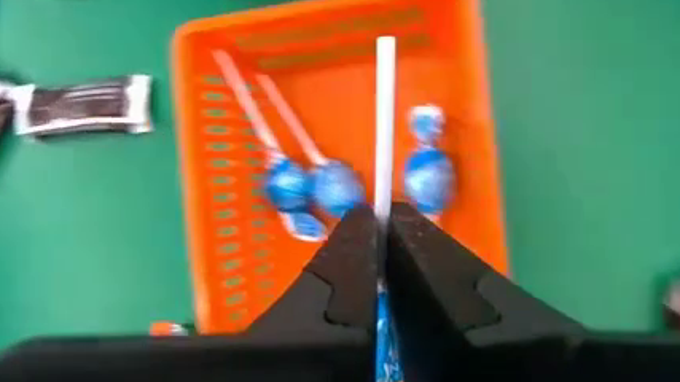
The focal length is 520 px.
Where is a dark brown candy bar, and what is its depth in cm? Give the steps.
Location: (102, 105)
Opposite edges: (80, 85), (81, 131)
Size in pixels = √((81 − 80)² + (131 − 85)²) = 46 px
Real size ≈ 2.5 cm
Depth = focal length × real size ÷ size in pixels = 520 × 2.5 ÷ 46 = 28.3 cm
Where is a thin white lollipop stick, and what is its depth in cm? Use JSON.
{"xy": [266, 81], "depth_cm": 24.5}
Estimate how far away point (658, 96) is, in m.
0.210
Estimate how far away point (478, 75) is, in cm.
17.4
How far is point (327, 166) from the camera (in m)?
0.229
